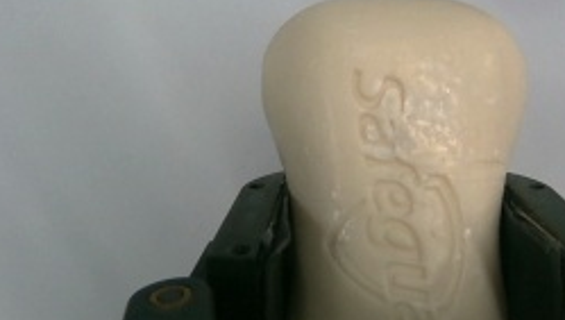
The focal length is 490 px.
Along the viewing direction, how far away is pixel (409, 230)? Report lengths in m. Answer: 0.067 m
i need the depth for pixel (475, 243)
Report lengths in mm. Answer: 68 mm
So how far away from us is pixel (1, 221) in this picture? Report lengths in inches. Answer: 7.4 in
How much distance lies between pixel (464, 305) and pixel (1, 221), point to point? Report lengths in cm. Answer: 17.4 cm
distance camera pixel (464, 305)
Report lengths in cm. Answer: 6.7 cm
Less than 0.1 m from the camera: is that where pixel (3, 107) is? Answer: No
